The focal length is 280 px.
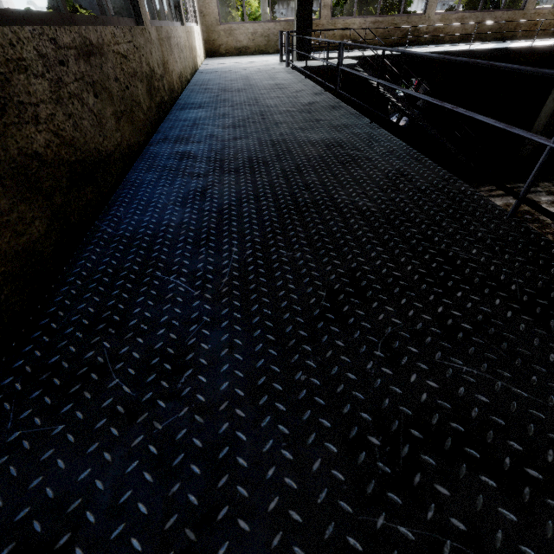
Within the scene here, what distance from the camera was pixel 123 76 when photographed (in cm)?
245

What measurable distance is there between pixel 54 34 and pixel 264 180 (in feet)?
4.67

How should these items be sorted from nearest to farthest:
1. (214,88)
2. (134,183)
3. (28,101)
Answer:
(28,101) → (134,183) → (214,88)

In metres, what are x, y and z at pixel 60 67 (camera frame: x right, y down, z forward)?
(-1.23, -1.19, 1.57)

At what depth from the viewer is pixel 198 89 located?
5.31 metres

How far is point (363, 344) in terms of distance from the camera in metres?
1.01

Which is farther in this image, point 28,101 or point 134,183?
point 134,183

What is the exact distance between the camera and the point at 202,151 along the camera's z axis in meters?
2.67

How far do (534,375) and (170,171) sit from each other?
8.31 ft

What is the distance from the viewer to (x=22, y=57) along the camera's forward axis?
1290 millimetres

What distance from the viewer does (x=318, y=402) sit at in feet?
2.85

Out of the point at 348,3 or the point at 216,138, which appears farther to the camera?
the point at 348,3

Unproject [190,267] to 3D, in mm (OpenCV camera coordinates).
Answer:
(-429, -50, 1381)

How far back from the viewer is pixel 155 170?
2350mm

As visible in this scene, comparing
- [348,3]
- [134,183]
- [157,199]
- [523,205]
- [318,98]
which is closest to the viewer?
[157,199]

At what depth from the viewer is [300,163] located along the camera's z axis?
235 cm

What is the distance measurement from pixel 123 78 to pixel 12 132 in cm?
171

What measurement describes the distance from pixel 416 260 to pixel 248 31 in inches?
504

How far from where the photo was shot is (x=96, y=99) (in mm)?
1934

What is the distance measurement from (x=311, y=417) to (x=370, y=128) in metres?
3.12

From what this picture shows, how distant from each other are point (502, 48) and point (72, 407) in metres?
14.6

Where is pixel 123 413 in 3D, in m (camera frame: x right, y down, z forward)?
(-0.48, 0.43, 0.86)

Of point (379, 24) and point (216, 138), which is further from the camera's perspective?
point (379, 24)
